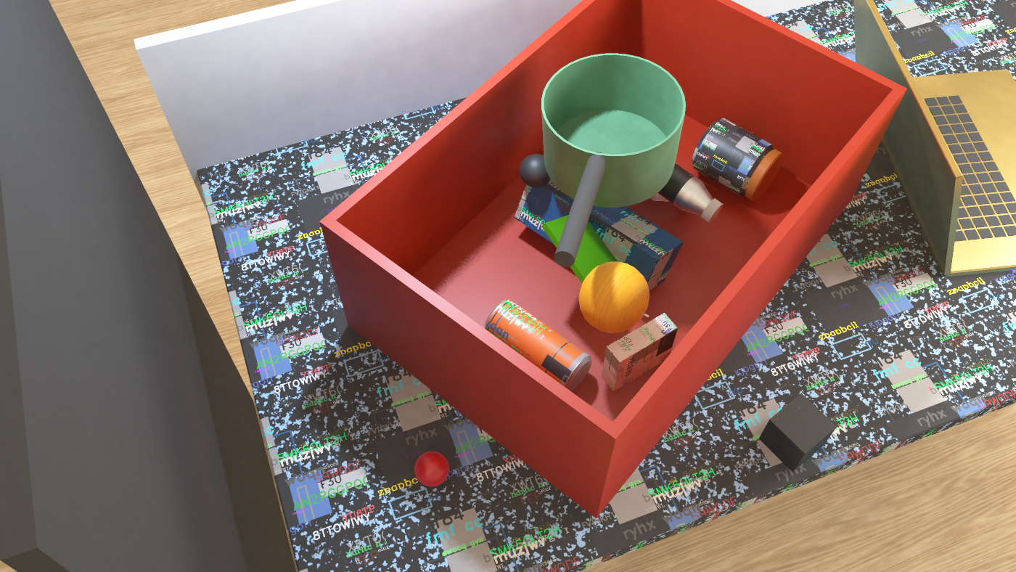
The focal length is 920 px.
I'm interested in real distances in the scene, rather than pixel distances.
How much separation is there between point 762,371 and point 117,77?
1980mm

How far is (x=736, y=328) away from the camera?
1.097 metres

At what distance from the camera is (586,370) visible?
112.7 cm

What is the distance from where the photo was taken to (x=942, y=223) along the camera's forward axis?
45.70 inches

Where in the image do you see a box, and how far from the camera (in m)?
[638, 351], 1.083 m

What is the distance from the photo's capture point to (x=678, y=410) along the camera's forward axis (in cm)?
109.2

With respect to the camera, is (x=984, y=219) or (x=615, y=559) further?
(x=615, y=559)

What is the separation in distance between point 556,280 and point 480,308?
0.110 m

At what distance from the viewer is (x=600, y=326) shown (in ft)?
3.418

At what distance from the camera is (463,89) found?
1399 mm

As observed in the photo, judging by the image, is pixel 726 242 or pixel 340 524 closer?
pixel 340 524

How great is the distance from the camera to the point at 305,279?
122.9cm

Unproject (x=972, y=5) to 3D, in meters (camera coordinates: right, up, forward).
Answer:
(0.773, 0.467, 1.534)

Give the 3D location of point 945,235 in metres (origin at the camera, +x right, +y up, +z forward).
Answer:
(0.552, 0.064, 1.161)

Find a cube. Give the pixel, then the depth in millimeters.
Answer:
[797,432], 1051 millimeters

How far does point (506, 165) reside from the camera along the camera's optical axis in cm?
127.3

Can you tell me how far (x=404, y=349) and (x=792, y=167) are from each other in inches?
24.50

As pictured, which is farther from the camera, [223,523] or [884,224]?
[884,224]

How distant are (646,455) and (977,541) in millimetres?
1040
